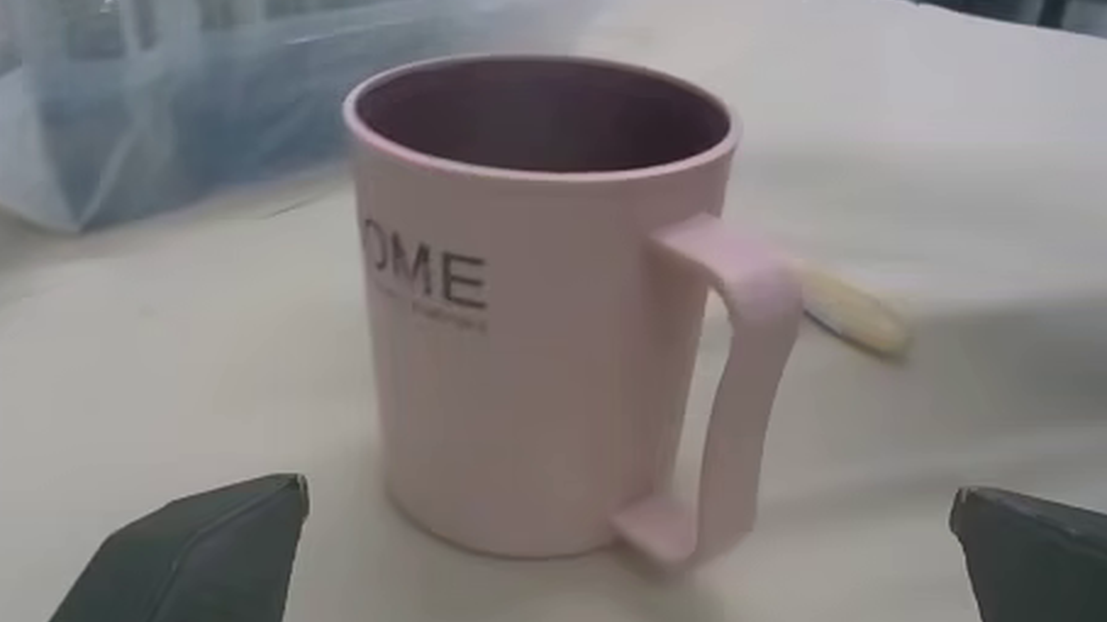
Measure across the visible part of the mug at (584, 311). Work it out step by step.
Real size ≈ 8.7 cm
Edge pixels: (372, 335), (798, 287)
Size in pixels = √((798 - 372)² + (335 - 287)²) = 429 px
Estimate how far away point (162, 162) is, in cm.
34.6
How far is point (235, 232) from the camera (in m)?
0.35
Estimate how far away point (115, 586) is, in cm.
7.0
